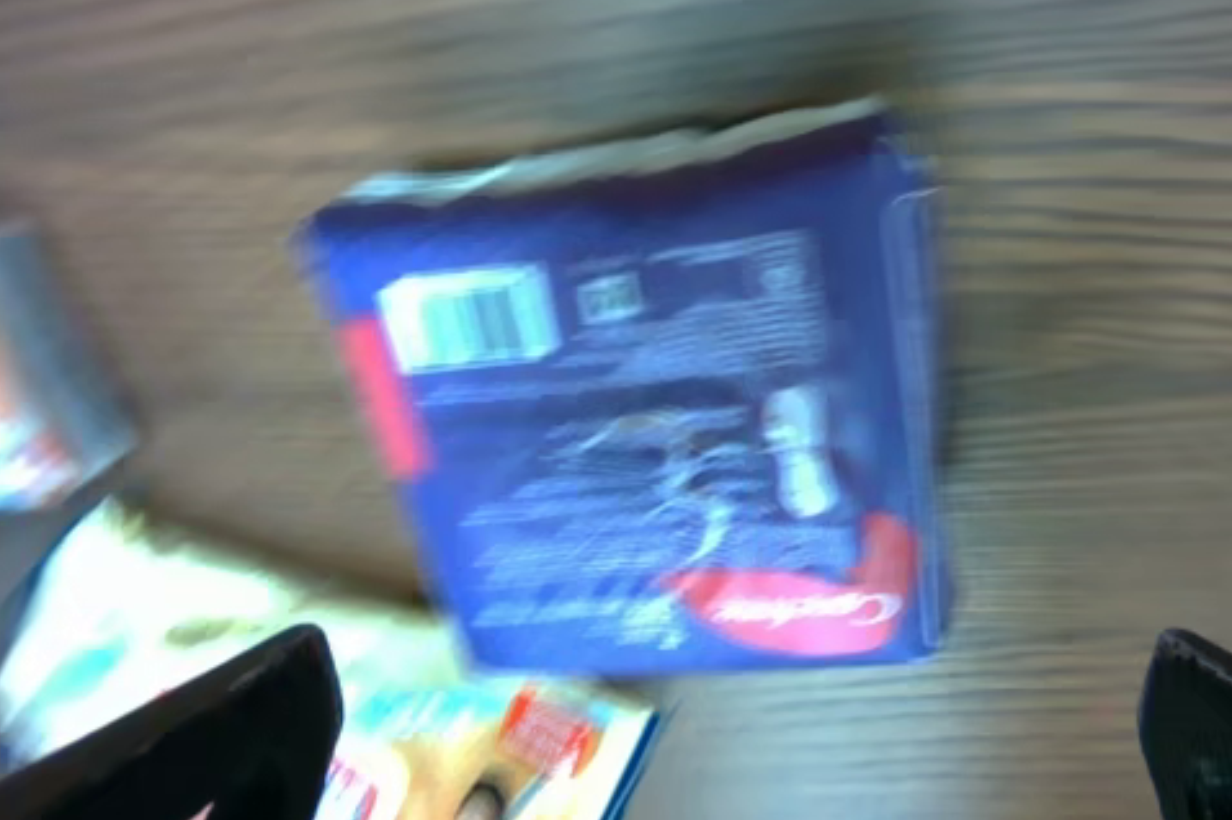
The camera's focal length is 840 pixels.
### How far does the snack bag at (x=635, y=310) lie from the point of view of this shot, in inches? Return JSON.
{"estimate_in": 6.4}

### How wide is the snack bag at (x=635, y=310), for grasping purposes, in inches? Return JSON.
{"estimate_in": 4.7}

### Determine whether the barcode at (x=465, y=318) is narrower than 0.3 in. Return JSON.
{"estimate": false}

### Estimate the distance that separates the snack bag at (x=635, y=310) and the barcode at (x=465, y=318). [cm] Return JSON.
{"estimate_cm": 3.5}

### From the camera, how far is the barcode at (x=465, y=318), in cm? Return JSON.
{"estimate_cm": 16.8}

